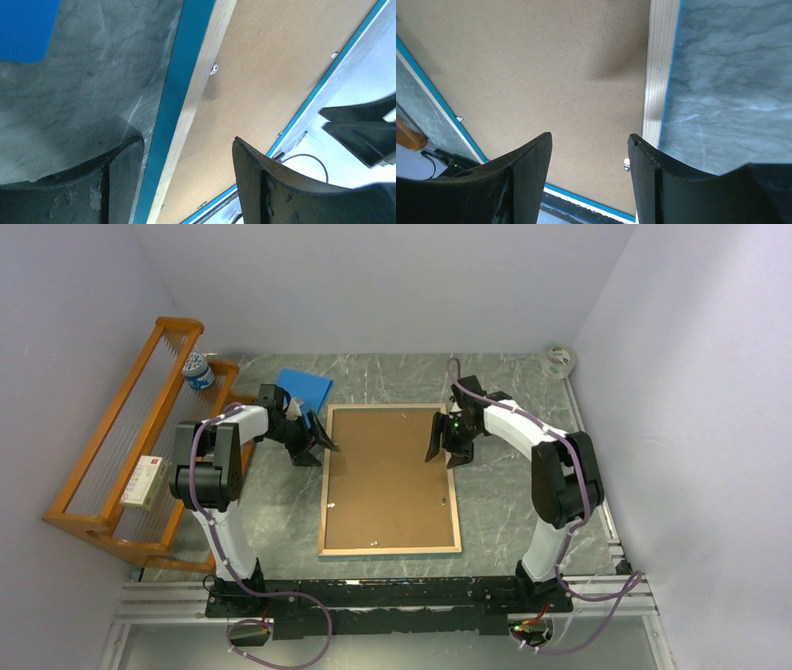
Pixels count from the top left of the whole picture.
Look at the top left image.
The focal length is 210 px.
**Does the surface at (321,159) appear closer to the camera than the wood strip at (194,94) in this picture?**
No.

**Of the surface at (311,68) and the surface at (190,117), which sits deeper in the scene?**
The surface at (311,68).

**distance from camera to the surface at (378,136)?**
11.2 in.

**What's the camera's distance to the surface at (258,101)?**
10.0 in.

